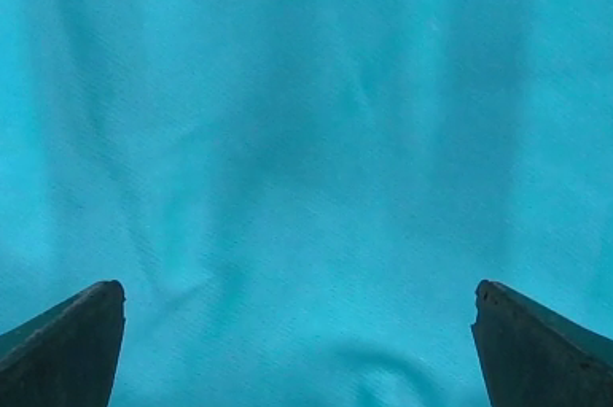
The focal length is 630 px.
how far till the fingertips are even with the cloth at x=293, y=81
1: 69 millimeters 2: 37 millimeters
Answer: 1: 69 millimeters
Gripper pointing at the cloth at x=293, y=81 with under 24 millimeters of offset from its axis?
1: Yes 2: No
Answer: 1: Yes
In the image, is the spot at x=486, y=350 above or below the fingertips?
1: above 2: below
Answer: 2: below
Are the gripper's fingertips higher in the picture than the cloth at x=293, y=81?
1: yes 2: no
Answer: 2: no
